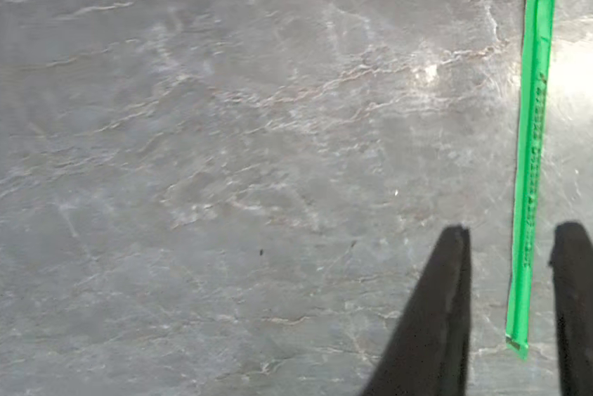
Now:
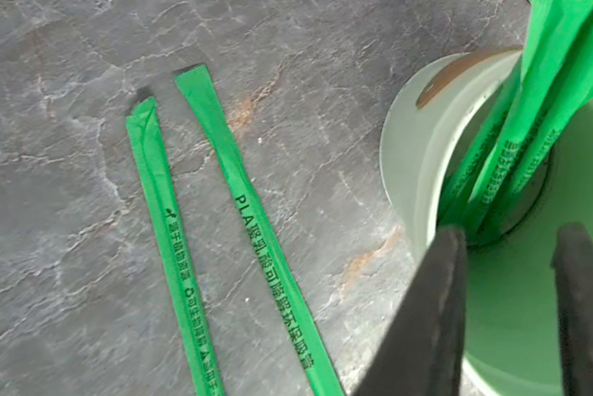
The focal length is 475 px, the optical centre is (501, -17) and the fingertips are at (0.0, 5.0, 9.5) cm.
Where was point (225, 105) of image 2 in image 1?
out of view
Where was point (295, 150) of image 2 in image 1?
out of view
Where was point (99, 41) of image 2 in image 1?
out of view
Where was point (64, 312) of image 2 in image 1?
[429, 110]
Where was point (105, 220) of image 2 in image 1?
[478, 51]
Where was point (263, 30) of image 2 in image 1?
out of view
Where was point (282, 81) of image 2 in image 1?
out of view
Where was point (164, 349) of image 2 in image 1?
[497, 173]
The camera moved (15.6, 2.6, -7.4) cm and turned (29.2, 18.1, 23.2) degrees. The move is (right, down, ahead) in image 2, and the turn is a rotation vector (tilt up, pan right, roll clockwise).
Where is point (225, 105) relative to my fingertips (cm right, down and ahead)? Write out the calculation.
Same point in image 1: out of view, so can't triangulate
Depth by eye ≈ 25.2 cm
Right of the camera ≈ -14.7 cm
Down from the camera ≈ 6.0 cm
Offset = (right, down, depth) − fingertips = (-14.7, 6.0, 25.2) − (0.0, 5.0, 9.5) = (-14.7, 1.0, 15.7) cm
Between the fingers? no
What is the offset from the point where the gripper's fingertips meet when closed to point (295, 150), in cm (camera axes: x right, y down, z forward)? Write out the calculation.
Same point in image 1: out of view, so can't triangulate
Depth by eye ≈ 25.9 cm
Right of the camera ≈ -11.3 cm
Down from the camera ≈ 8.5 cm
Offset = (right, down, depth) − fingertips = (-11.3, 8.5, 25.9) − (0.0, 5.0, 9.5) = (-11.3, 3.5, 16.4) cm
Between the fingers? no
